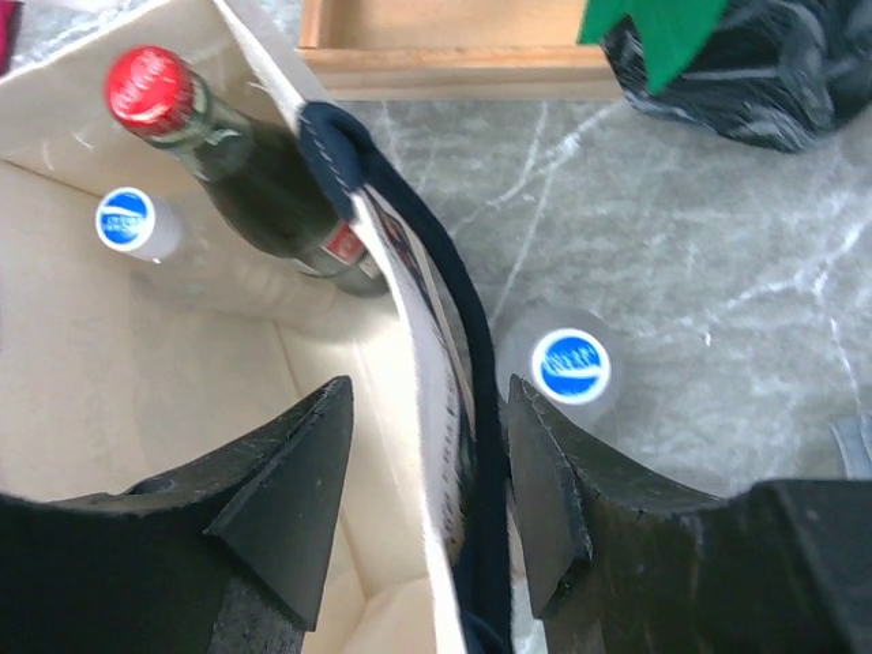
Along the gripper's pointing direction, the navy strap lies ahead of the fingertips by 8 centimetres.
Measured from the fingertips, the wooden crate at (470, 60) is 32 centimetres away.
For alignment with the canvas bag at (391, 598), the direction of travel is left.
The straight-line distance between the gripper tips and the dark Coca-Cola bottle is 12 centimetres.
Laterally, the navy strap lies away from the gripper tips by 3 centimetres left.
